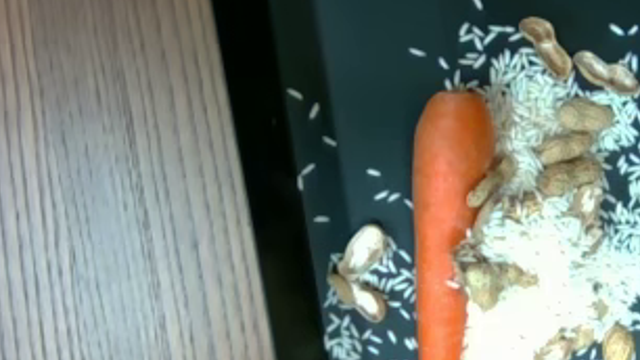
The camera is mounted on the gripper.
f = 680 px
Along the camera's viewing axis, the point at (147,174) is 31.0 cm out.
By my estimate, the point at (7,76) is 31.9 cm from the camera.
The point at (398,323) sits 28.8 cm from the camera.
Of the pair the point at (463,289) and the point at (139,358), the one farther out is the point at (139,358).
